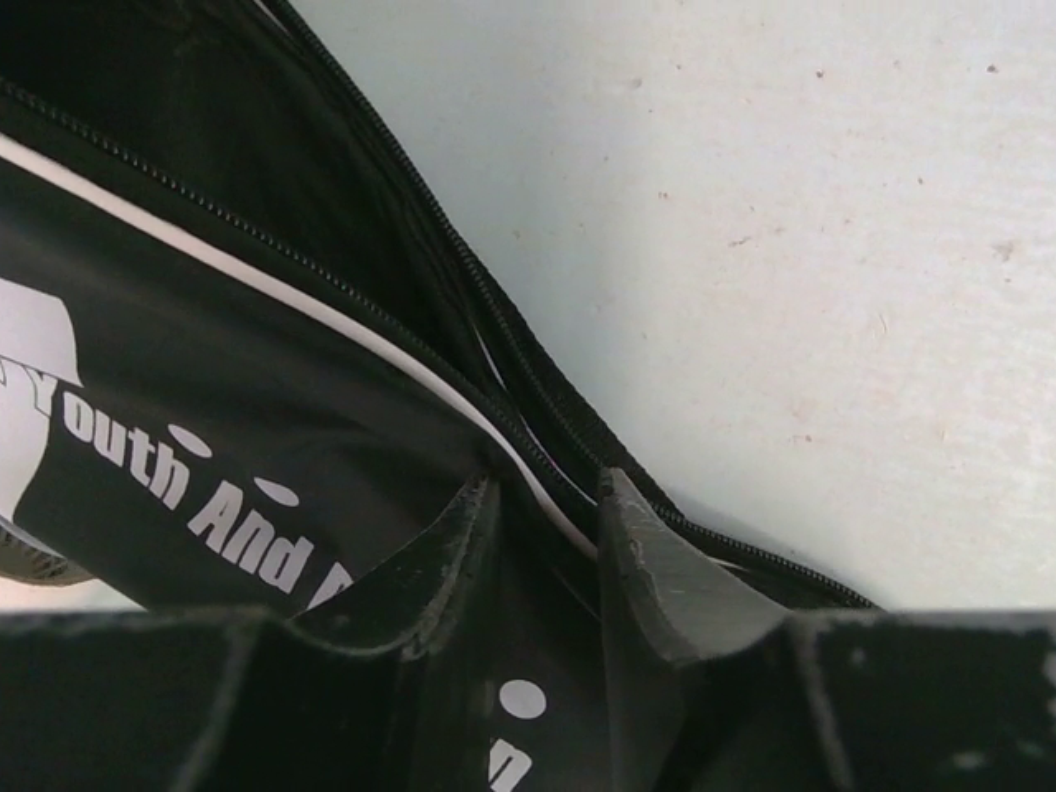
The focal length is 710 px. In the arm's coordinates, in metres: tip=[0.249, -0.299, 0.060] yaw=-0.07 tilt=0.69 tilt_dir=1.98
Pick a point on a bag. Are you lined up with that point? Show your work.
Bag: at (198, 350)
Going straight down, the gripper lands at: (619, 415)
Error right in the image ≈ -0.083 m
Error up in the image ≈ 0.024 m
Image right, in the arm's axes = (cos(yaw), sin(yaw)) = (cos(-0.07), sin(-0.07)) = (0.998, -0.070)
Image up, in the arm's axes = (-sin(yaw), cos(yaw)) = (0.070, 0.998)
Move = error right × image right + error up × image up = -0.083 × (0.998, -0.070) + 0.024 × (0.070, 0.998) = (-0.081, 0.030) m
New position = tip + move = (0.249, -0.299) + (-0.081, 0.030) = (0.168, -0.269) m
Distance to move = √((-0.081)² + 0.030²) = 0.086 m
Lined up (within 0.02 m)? 0.086 ≥ 0.02, so no
